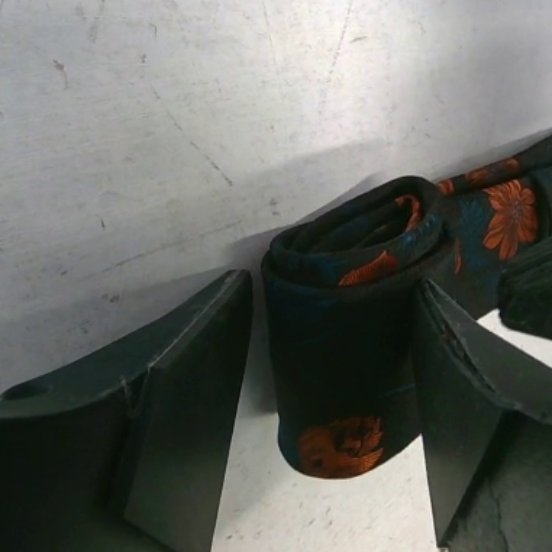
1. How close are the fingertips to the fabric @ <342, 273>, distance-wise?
1.8 cm
